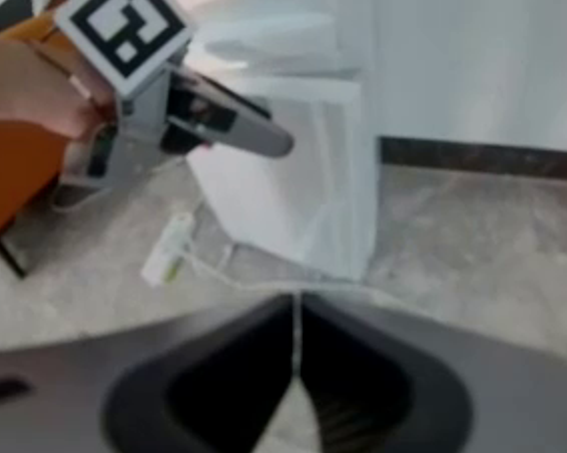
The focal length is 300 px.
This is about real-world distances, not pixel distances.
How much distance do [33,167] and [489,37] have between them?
1.122 meters

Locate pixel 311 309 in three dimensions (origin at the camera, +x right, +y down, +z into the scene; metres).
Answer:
(0.010, 0.029, 0.107)

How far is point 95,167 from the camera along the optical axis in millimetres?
204

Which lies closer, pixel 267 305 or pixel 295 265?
pixel 267 305

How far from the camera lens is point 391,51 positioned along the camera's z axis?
49.8cm

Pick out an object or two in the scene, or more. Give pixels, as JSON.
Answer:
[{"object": "white cabinet door", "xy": [299, 175]}]

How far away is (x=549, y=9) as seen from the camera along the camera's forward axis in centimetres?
31.6

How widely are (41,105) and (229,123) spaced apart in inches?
5.39

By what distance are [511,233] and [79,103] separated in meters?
0.731

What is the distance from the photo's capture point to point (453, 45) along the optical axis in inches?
17.40

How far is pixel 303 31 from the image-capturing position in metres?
0.250

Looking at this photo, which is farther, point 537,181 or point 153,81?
point 537,181

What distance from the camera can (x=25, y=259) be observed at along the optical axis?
776mm

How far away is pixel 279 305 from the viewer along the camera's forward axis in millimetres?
111

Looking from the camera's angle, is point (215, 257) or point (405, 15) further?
point (215, 257)

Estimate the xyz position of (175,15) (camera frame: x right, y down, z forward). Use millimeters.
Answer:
(-68, -124, 146)

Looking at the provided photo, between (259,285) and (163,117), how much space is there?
0.473 m

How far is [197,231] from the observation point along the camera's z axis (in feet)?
2.389
